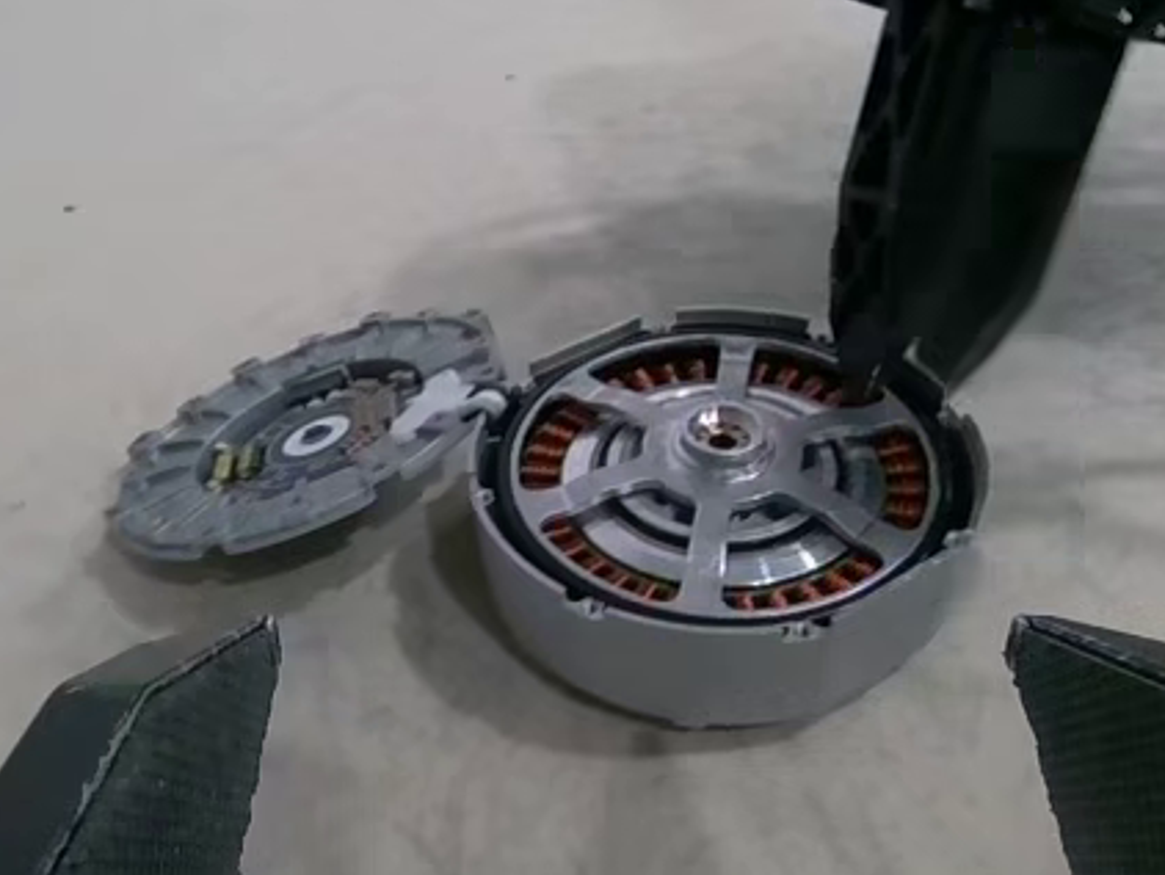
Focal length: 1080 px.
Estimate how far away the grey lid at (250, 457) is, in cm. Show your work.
Real span ≈ 7.6 cm
Endpoints: (107, 512), (497, 364)
Span in pixels = √((497 - 107)² + (512 - 364)²) = 417 px
Depth = focal length · real span / span in pixels = 1080 · 7.6 / 417 = 19.7 cm
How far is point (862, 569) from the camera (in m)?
0.16
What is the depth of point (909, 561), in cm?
15.7
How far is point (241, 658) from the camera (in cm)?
9.5
